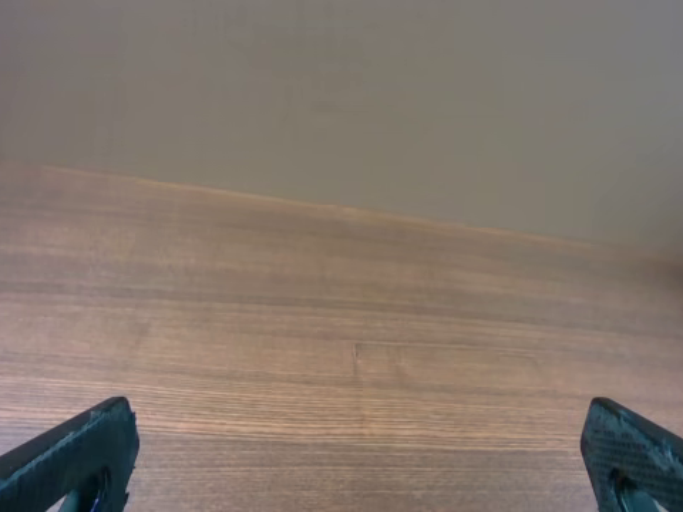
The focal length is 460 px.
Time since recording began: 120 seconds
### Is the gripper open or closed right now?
The gripper is open, with its two fingers spread wide apart.

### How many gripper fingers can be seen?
Two gripper fingers can be seen.

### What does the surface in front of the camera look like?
It is a flat brown surface with a streaky wood grain.

### Please tell me the depth of the point at [456, 51] as seen from the camera. Report lengths in centimetres. Roughly is fine. Use a full sentence.
The estimated depth of the point at [456, 51] from the camera is 54 cm.

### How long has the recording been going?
120 seconds

